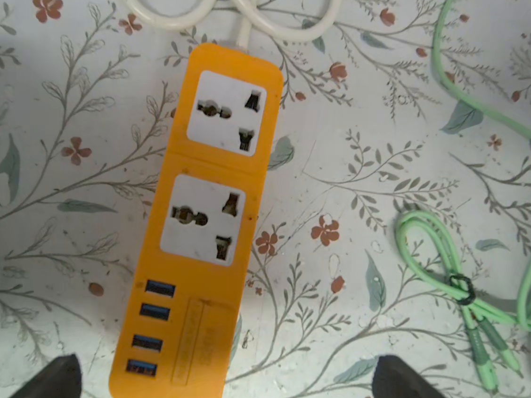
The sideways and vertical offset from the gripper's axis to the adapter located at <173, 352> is 2.5 cm left and 2.6 cm down.
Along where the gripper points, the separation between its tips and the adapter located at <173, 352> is 2.7 cm.
